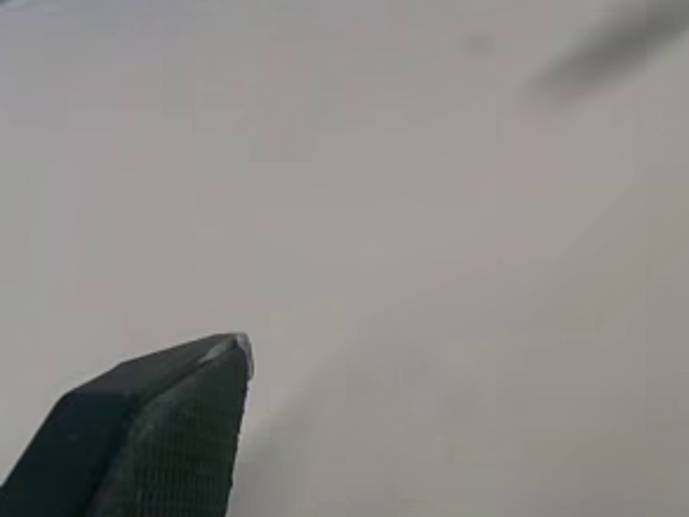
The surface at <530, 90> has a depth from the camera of 19.6 cm.
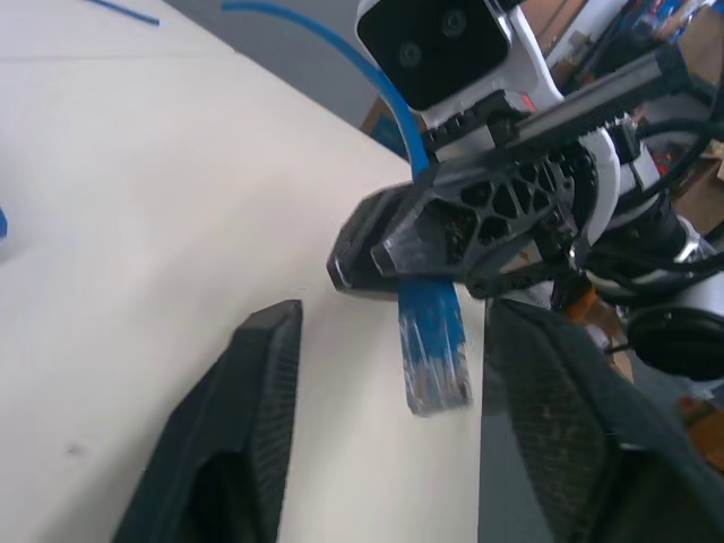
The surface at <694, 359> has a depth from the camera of 25.1 cm.
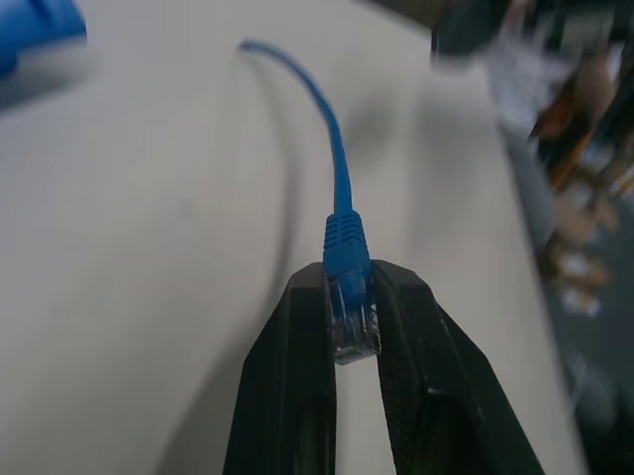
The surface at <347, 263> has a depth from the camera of 9.5 cm.
